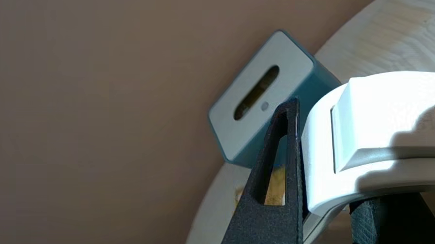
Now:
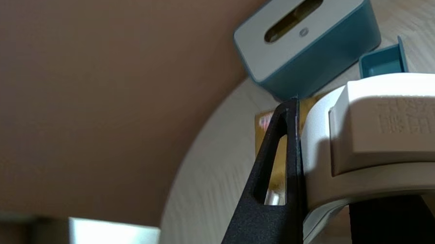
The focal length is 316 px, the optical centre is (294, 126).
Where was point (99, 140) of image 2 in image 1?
[106, 231]
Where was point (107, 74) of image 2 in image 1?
[99, 173]
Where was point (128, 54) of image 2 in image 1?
[115, 152]
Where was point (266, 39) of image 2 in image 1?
[236, 117]
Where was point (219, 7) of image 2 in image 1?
[190, 93]
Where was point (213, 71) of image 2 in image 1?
[200, 149]
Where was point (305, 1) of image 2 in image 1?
[264, 75]
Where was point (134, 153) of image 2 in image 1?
[142, 236]
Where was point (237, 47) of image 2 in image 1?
[212, 127]
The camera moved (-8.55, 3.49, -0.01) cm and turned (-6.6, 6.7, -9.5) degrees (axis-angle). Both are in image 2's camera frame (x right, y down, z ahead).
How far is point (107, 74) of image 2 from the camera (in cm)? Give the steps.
In image 1: (99, 173)
Lens distortion: small
Without the rotation = (99, 173) rotated by (6.6, -6.7, 9.5) degrees = (42, 100)
Shift in x = 42 − 107 = -65 px
Pixels from centre = 42 − 294 = -252 px
Depth = (focal length × move right − pixels from centre × move ahead) / shift = (316 × (-8.55) − (-252) × (-0.01)) / (-65) = (-2701.8 − 2.52) / (-65) = -2704.32 / (-65) = 41.6 cm
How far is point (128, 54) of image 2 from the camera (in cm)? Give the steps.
In image 1: (115, 152)
Lens distortion: small
Without the rotation = (115, 152) rotated by (6.6, -6.7, 9.5) degrees = (63, 81)
Shift in x = 63 − 128 = -65 px
Pixels from centre = 63 − 294 = -231 px
Depth = (focal length × move right − pixels from centre × move ahead) / shift = (316 × (-8.55) − (-231) × (-0.01)) / (-65) = (-2701.8 − 2.31) / (-65) = -2704.11 / (-65) = 41.6 cm
